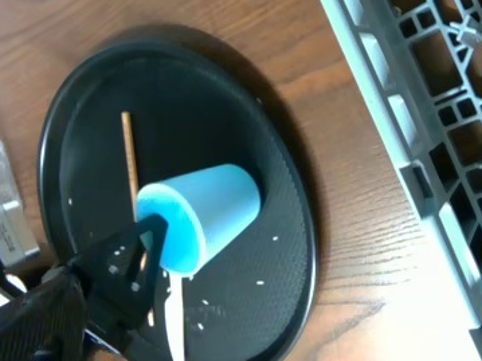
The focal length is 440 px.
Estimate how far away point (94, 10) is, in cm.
45.2
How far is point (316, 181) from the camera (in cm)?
37.2
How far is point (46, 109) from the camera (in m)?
0.514
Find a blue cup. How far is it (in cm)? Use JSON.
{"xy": [207, 200], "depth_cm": 33.1}
